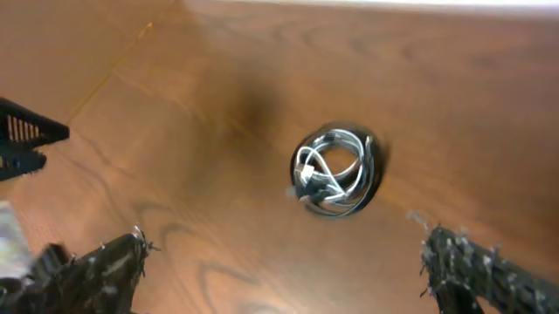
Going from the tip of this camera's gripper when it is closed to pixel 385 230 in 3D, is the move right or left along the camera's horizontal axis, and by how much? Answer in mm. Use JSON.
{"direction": "right", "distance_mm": 135}

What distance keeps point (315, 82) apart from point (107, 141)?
540 millimetres

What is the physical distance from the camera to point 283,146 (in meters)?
0.474

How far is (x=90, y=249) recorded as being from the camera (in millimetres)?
554

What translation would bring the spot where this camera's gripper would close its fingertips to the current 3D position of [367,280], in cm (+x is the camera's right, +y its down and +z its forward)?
(10.7, 11.3, 23.8)

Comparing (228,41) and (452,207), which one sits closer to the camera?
(452,207)

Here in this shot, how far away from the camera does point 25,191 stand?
767 millimetres

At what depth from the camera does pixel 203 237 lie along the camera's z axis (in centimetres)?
45.7

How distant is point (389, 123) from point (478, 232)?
0.177 meters

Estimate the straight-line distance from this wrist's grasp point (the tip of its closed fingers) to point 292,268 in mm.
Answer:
305

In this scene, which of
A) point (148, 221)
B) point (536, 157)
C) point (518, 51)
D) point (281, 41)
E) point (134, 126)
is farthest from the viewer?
point (134, 126)

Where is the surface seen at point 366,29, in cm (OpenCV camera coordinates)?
(16.4, -23.2, 51.7)

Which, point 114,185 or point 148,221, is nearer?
point 148,221

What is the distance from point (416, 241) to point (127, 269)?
0.328 meters

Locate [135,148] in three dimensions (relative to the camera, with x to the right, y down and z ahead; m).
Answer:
(-0.321, -0.016, 0.643)

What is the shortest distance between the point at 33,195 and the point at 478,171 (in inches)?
38.27

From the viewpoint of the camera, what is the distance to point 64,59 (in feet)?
2.574

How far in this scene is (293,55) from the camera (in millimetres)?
568

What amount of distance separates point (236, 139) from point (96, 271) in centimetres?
45.8

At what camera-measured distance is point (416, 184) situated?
0.359 meters

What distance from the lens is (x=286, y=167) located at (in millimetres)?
453

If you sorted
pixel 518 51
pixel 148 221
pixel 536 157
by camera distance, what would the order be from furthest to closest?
pixel 148 221 > pixel 518 51 > pixel 536 157

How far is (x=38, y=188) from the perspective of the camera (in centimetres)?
74.3

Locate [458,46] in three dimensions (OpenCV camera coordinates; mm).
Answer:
(273, -165, 423)

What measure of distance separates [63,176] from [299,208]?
25.84 inches

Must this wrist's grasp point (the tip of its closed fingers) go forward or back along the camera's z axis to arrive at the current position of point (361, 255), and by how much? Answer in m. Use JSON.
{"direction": "forward", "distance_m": 0.254}
